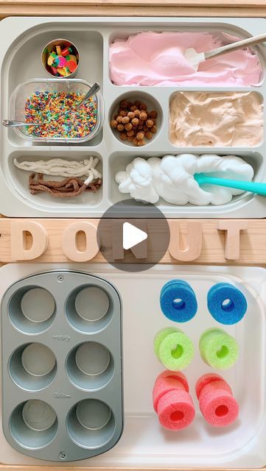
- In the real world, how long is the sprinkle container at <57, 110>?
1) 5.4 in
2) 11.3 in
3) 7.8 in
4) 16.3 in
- 1) 5.4 in
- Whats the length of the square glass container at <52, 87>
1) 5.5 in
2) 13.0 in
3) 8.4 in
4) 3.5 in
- 1) 5.5 in
